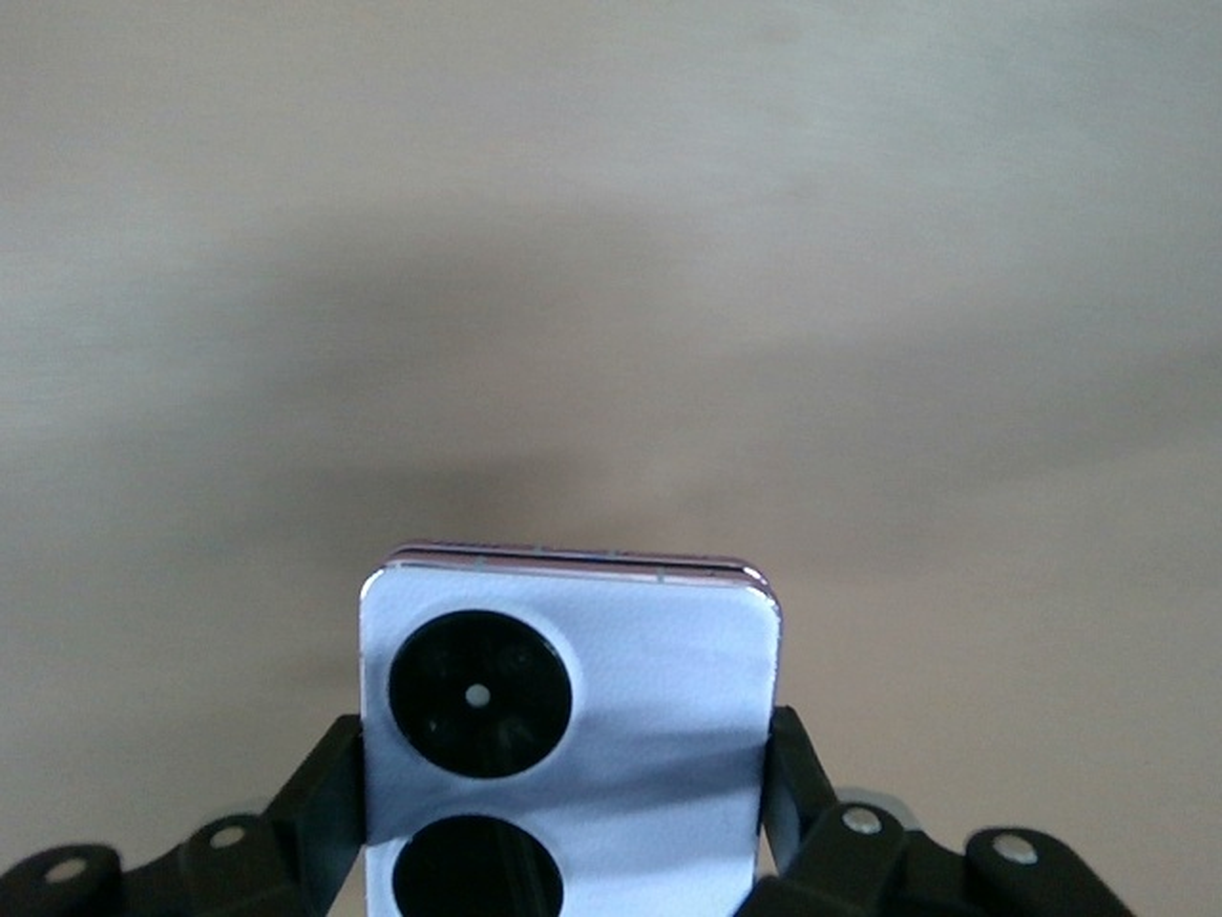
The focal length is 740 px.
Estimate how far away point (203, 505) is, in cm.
26.5
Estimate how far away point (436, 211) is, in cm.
23.7
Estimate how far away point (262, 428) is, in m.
0.258
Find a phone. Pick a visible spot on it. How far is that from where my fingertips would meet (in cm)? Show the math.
Where the fingertips would meet: at (567, 730), depth ≈ 16.4 cm
Phone: at (566, 705), depth ≈ 12.8 cm
Ahead = object depth - fingertip depth = 12.8 - 16.4 = -3.6 cm
Right of the fingertips ≈ 0.2 cm
Down from the fingertips ≈ -1.8 cm
Distance = √(ahead² + right² + down²) = √((-3.6)² + 0.2² + (-1.8)²) = 4.0 cm
